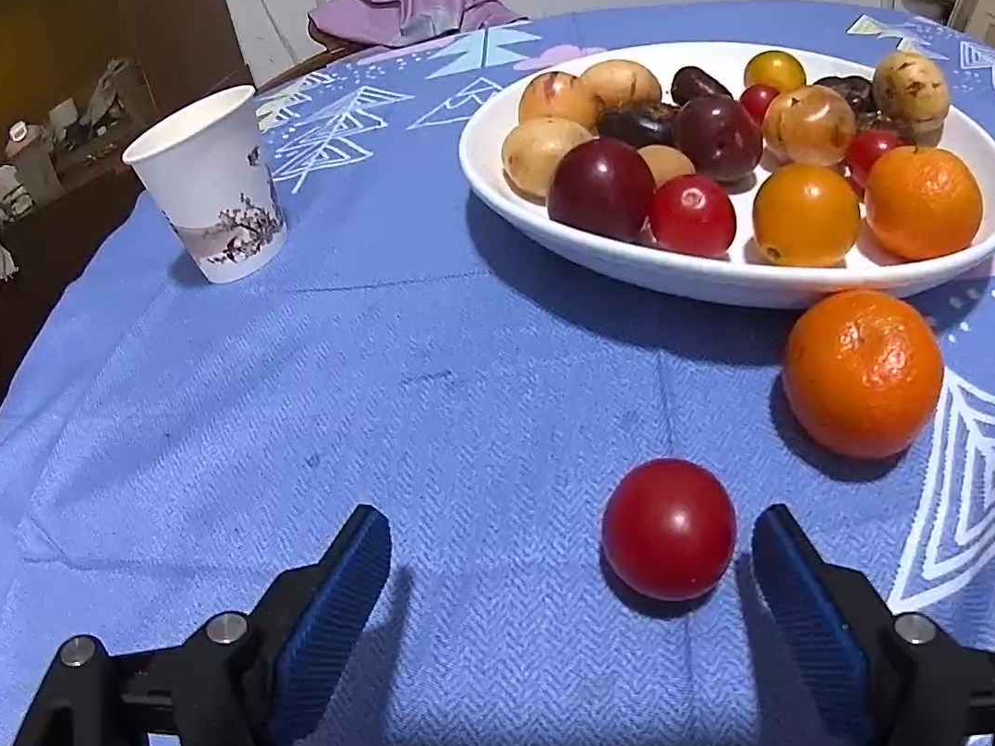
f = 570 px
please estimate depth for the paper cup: 21 cm
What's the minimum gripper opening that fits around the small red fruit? 3 cm
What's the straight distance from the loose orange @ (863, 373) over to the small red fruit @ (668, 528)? 6 cm
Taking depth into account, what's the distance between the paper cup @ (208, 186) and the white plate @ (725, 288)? 22 cm
